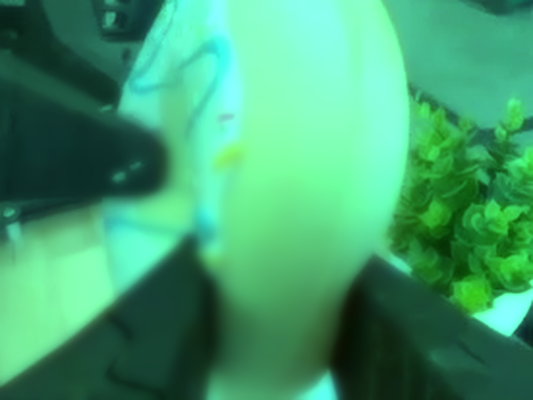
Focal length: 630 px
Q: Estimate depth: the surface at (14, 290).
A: I'd estimate 470 millimeters.
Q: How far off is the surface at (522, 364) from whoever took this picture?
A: Depth: 65 millimeters.
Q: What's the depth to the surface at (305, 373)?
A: Its depth is about 94 millimeters.
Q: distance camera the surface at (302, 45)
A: I'd say 82 millimeters.
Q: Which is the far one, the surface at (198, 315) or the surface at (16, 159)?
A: The surface at (16, 159) sits farther back.
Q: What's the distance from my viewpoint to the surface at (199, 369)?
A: About 82 millimeters from the camera.
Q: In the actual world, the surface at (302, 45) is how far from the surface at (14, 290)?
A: approx 446 millimeters
